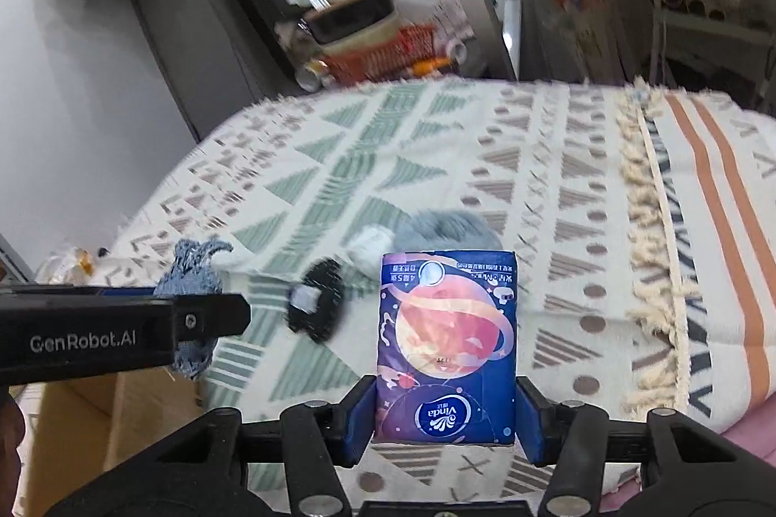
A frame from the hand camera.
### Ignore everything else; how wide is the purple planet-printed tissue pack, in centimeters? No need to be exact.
4

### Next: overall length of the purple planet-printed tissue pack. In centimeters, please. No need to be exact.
6

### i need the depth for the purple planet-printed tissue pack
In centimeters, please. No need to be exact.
14

